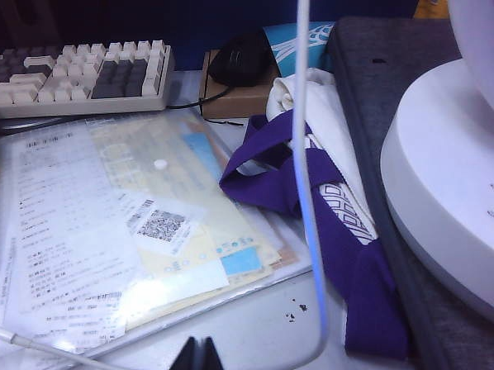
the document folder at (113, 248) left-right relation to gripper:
left
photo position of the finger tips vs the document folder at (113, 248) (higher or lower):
lower
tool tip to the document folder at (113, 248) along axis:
149mm
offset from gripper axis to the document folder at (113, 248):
left: 82mm / down: 92mm
